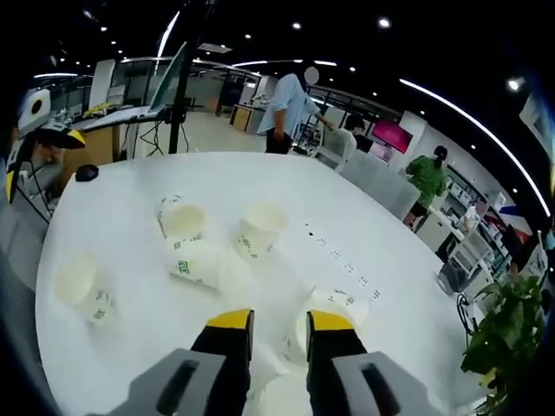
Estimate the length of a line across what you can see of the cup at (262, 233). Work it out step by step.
Real span ≈ 5.7 cm
Edge pixels: (243, 219), (275, 242)
Span in pixels = √((275 - 243)² + (242 - 219)²) = 39 px
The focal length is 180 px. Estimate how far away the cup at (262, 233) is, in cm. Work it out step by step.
Depth = focal length × real span / span in pixels = 180 × 5.7 / 39 = 26.3 cm
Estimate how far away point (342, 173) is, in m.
0.964
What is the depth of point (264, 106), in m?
4.750
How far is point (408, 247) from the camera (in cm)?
57.1
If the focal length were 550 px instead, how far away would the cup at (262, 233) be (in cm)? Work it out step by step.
Depth = focal length × real span / span in pixels = 550 × 5.7 / 39 = 80.4 cm
